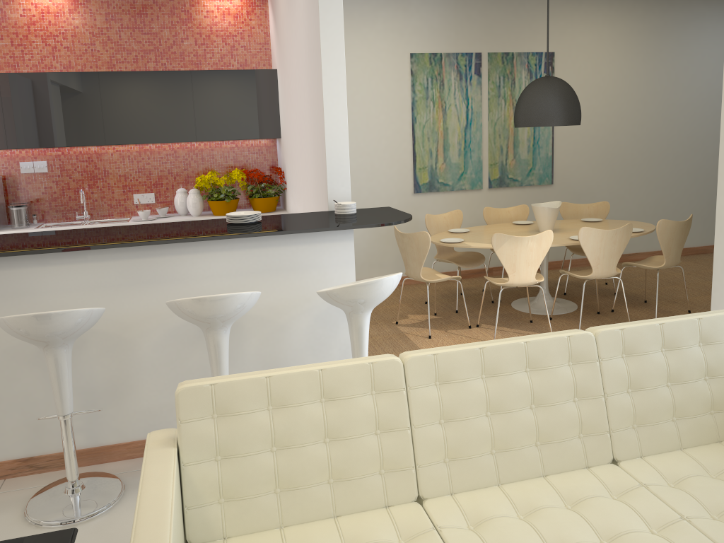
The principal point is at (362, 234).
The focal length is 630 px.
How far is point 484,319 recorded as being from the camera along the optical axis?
5703 mm

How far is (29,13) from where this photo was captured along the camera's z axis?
18.8 ft

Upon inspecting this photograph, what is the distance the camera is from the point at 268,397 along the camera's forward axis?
2106 mm

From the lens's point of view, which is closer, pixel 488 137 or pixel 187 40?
pixel 187 40

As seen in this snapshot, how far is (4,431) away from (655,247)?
7277 millimetres

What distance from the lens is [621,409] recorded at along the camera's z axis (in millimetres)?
2405

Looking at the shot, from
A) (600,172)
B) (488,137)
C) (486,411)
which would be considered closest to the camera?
(486,411)

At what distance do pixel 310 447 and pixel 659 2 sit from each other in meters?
7.30

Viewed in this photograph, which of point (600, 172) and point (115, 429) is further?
point (600, 172)

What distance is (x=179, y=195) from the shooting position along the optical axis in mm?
6058

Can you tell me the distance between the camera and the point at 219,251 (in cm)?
340

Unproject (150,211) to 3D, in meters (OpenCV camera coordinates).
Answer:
(-2.11, -0.23, 6.26)

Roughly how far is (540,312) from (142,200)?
4.00 metres

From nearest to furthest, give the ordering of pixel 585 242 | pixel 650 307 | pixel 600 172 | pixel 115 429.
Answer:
pixel 115 429, pixel 585 242, pixel 650 307, pixel 600 172

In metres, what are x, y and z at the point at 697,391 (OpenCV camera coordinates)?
(1.34, 0.63, 2.50)

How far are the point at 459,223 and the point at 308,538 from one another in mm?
4680

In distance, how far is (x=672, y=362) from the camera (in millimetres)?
2490

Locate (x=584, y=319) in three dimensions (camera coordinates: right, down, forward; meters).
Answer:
(1.98, 0.76, 5.57)

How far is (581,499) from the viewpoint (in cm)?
216

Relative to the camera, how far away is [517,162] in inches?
283

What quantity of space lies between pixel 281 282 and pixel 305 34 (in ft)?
6.41

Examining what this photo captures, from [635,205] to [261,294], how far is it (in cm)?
580

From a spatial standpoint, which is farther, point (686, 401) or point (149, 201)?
point (149, 201)
